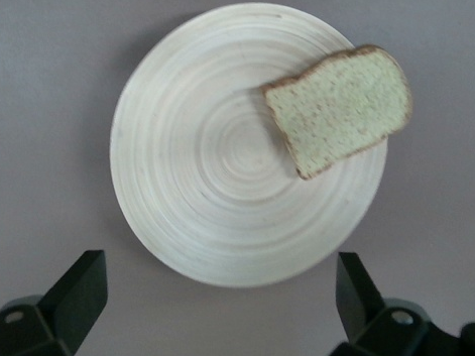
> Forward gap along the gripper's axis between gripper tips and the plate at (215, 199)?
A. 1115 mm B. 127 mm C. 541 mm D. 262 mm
D
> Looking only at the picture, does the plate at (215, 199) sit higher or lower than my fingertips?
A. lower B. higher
B
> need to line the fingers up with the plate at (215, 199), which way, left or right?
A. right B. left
B
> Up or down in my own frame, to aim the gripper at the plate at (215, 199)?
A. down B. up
A
